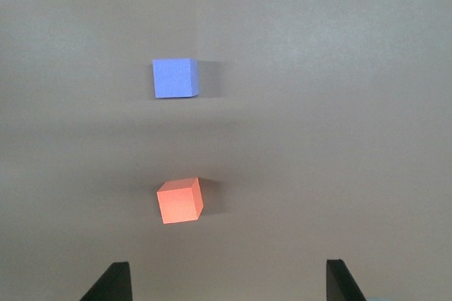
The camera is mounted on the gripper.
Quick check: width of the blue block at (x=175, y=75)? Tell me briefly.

About 2.7 in, judging by the image.

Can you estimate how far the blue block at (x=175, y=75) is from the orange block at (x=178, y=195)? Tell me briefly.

approx 8.0 in

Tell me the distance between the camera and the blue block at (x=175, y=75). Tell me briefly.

Close to 20.6 in.

